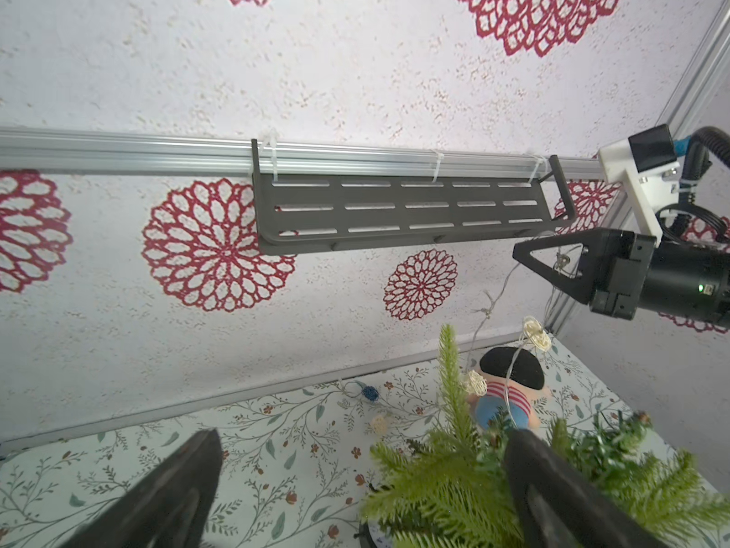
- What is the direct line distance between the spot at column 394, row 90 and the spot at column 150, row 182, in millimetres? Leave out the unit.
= 322
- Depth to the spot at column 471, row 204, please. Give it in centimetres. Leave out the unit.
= 44.4
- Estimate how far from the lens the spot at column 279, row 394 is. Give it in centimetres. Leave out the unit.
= 58.4
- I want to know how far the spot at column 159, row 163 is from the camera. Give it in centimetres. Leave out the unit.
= 35.3
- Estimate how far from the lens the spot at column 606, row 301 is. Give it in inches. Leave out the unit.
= 10.1
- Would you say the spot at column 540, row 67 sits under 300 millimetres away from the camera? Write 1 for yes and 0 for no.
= 0
